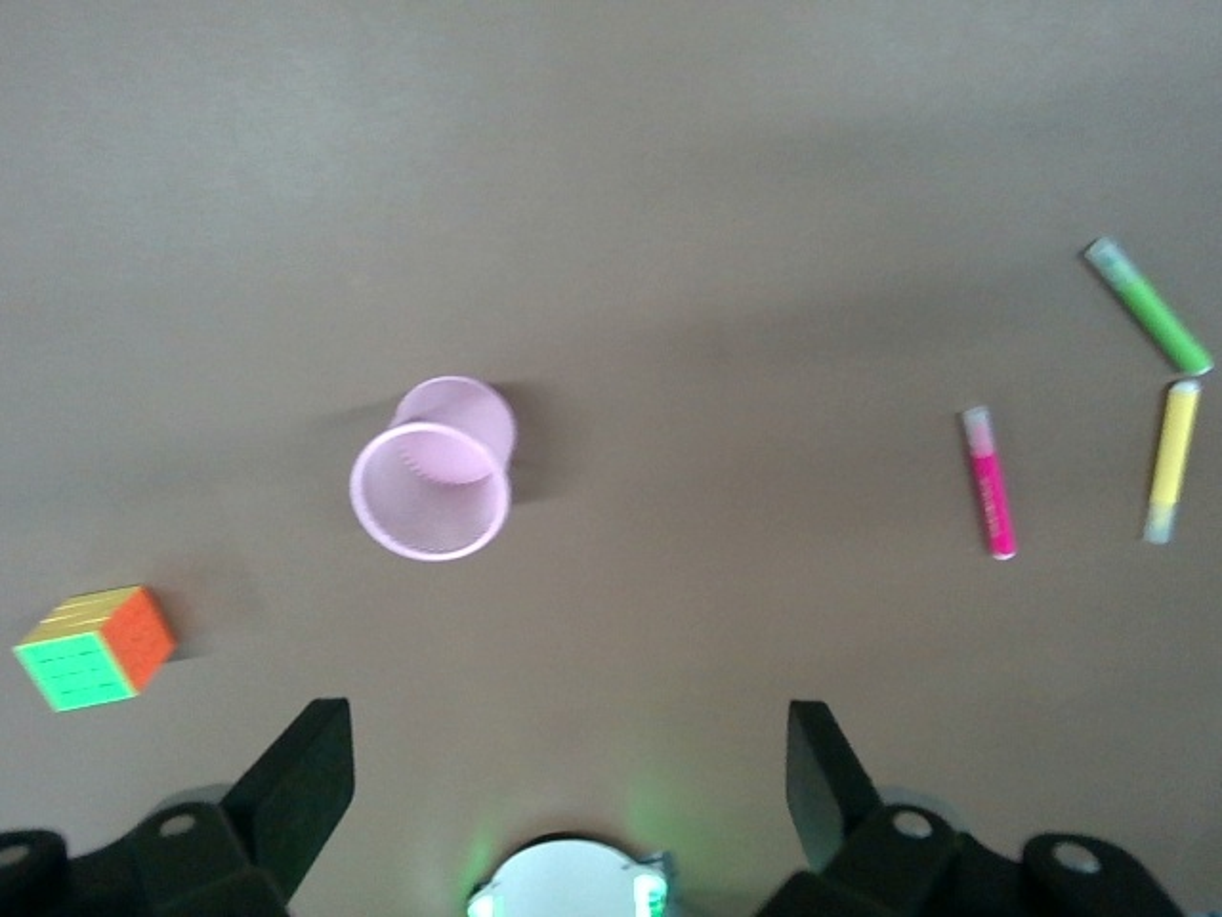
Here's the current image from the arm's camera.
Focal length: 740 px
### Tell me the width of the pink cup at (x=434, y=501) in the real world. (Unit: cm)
Close to 9.0 centimeters.

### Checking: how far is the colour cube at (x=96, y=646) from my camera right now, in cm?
Depth: 51.4 centimeters.

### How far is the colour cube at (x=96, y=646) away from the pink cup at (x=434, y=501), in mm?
Just about 261 millimeters.

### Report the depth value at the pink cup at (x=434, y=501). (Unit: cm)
It's 50.9 centimeters away.

